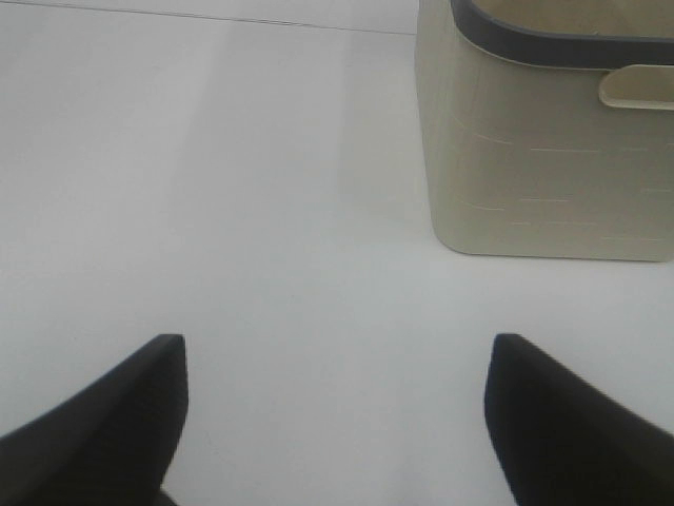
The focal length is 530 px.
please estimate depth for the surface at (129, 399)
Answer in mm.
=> 89 mm.
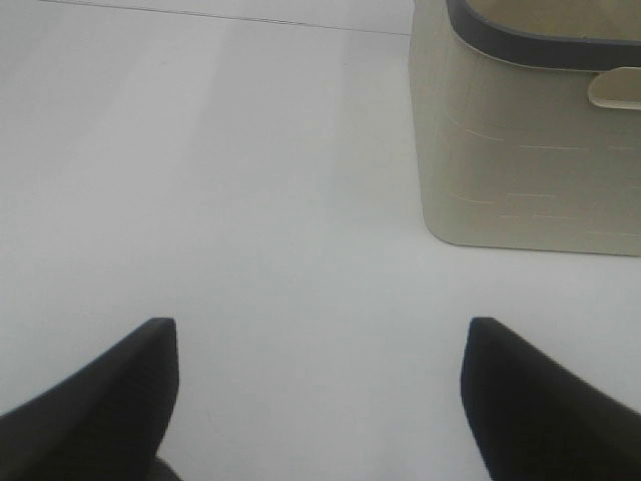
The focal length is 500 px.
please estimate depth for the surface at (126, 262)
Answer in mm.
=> 432 mm.
